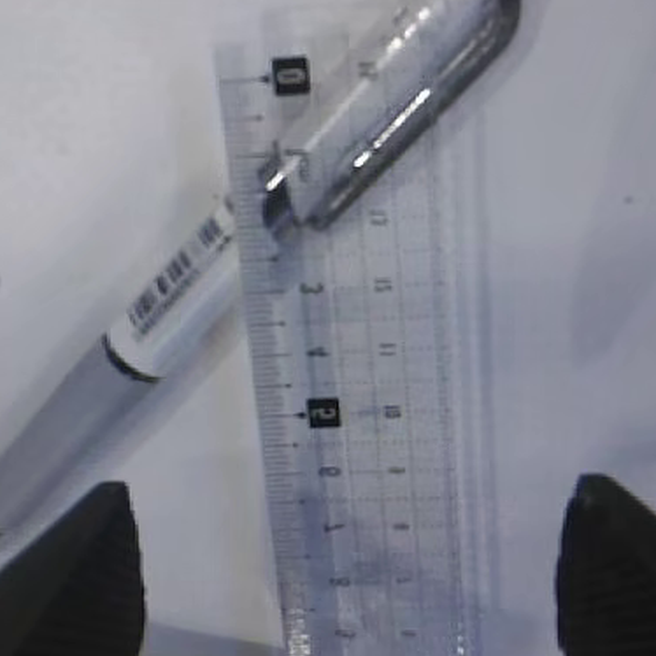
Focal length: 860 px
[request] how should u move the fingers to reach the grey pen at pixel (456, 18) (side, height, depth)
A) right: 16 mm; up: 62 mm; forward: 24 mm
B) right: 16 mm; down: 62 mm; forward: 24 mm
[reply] A
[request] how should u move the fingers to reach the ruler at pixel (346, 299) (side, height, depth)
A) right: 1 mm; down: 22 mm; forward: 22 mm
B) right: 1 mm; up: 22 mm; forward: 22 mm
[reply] B
